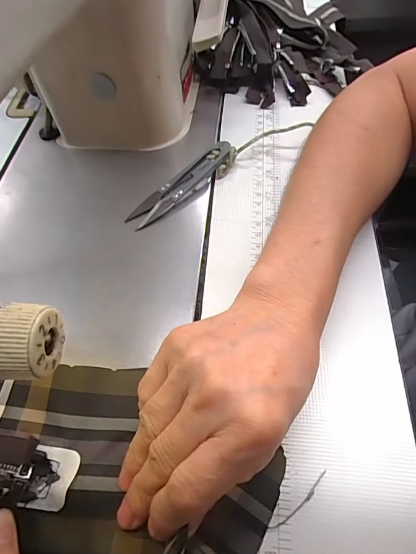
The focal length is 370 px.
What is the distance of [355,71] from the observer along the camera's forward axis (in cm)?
35.2

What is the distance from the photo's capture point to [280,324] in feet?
0.577

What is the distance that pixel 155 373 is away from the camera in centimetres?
17.0

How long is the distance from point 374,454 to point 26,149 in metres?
0.350

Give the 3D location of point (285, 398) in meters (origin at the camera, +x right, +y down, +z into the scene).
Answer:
(0.031, 0.049, 0.147)

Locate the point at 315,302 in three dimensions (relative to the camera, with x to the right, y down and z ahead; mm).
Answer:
(55, 13, 189)

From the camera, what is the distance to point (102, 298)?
10.31 inches

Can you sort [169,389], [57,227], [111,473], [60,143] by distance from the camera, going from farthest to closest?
[60,143] > [57,227] > [111,473] > [169,389]

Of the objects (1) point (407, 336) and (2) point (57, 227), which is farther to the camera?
(1) point (407, 336)

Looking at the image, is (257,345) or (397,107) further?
(397,107)

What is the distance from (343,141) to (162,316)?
0.557ft

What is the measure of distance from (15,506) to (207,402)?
11.9cm

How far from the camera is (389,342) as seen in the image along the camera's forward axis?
0.225 m

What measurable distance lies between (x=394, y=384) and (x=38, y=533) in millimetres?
201

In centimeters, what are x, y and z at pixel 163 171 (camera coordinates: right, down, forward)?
(-3.7, -8.9, 30.8)

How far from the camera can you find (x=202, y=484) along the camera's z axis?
13.7cm

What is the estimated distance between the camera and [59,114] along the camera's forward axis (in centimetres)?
29.5

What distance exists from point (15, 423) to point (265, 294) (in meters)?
0.154

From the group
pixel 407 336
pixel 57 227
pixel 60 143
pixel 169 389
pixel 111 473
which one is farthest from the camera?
pixel 407 336

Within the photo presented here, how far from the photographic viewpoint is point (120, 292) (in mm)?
266

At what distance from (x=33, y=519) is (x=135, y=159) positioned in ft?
0.850

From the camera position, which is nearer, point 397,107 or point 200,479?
point 200,479

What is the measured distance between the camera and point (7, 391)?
0.212 m
